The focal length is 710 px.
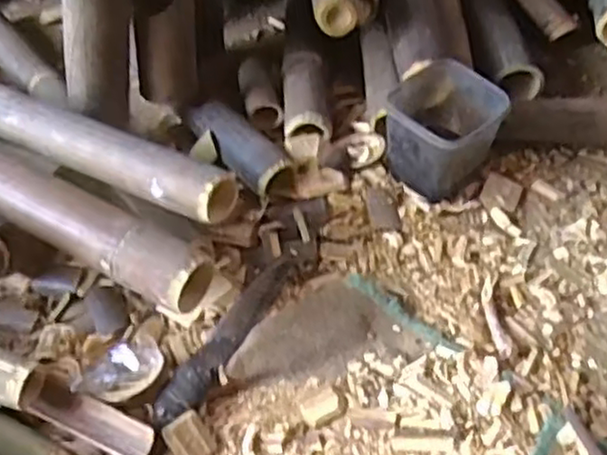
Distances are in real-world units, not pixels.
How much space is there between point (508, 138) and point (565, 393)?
0.34 metres

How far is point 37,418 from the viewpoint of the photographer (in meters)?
0.68

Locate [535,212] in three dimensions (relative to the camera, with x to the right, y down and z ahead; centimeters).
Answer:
(27.6, -1.8, 83.4)

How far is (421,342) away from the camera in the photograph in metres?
0.73

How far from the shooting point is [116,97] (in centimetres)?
85.9

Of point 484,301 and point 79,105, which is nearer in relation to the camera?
point 484,301

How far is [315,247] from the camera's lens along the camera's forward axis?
815mm

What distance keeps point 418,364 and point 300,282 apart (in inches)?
6.42

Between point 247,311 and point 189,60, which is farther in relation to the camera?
point 189,60

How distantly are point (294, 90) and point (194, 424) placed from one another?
1.496 feet

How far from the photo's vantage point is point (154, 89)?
88.4 centimetres

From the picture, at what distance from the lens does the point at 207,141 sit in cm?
88.2

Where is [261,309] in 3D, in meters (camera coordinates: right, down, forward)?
(-0.044, 0.086, 0.749)

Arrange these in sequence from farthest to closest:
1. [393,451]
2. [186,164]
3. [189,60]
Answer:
[189,60] > [186,164] > [393,451]

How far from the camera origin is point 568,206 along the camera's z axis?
32.93 inches

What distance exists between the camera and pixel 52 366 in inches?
28.73

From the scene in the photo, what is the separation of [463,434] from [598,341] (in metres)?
0.18

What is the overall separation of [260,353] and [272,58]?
461 millimetres

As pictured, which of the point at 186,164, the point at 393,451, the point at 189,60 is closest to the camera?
the point at 393,451

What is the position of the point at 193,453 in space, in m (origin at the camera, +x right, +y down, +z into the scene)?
(-0.101, 0.209, 0.657)

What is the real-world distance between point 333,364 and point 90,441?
0.800ft

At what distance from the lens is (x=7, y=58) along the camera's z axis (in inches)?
39.24

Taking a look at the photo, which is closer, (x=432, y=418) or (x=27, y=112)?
(x=432, y=418)
